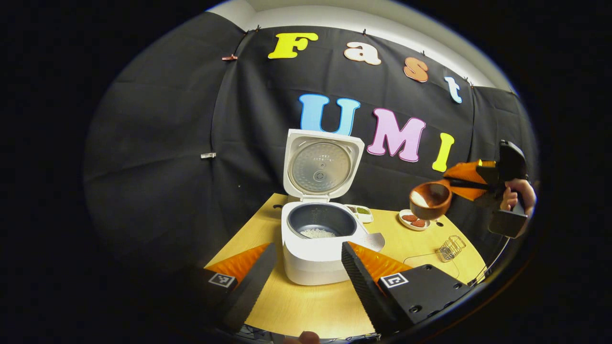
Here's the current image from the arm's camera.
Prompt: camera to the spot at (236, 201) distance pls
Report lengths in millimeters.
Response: 919

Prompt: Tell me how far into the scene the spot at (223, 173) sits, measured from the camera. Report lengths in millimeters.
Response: 849

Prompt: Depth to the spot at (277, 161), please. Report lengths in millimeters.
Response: 839

